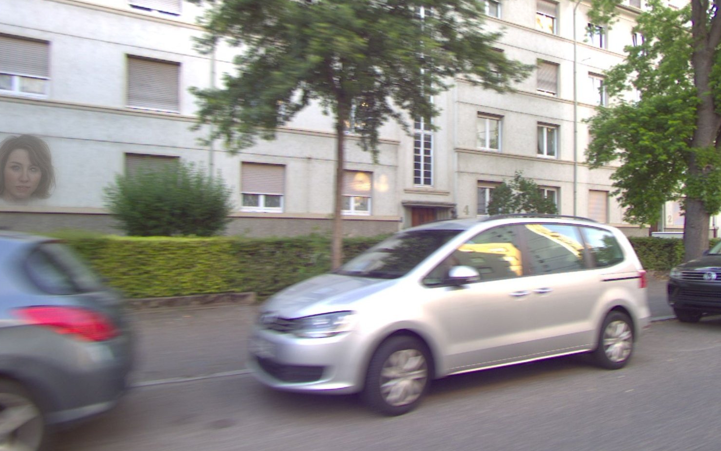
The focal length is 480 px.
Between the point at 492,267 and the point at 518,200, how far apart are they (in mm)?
14519

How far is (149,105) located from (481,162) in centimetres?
1355

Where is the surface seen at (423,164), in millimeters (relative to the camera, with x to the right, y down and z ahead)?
(3019, -2768, 22543)

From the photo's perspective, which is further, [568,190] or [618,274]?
[568,190]

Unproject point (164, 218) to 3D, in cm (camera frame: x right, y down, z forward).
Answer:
(-465, -16, 1167)

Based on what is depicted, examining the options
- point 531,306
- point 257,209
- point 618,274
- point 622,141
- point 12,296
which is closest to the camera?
point 12,296

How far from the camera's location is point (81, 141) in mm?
14800

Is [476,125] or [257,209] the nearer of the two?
[257,209]

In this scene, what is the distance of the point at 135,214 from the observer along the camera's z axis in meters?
11.4

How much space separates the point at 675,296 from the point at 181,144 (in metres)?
14.3

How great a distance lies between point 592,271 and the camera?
529cm

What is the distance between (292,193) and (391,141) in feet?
15.4

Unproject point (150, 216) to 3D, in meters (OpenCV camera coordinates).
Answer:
(-4.93, -0.21, 11.56)

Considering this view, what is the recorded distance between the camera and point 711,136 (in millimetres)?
15561

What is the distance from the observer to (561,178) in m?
23.7

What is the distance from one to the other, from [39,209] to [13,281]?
13.3 m

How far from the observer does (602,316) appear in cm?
532

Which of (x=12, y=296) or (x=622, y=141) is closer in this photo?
(x=12, y=296)

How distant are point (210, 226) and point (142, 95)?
6.31 metres

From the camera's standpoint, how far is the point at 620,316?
544cm

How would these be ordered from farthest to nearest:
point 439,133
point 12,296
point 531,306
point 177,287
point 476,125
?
1. point 476,125
2. point 439,133
3. point 177,287
4. point 531,306
5. point 12,296

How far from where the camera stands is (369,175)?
62.8ft

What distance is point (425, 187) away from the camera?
20441mm
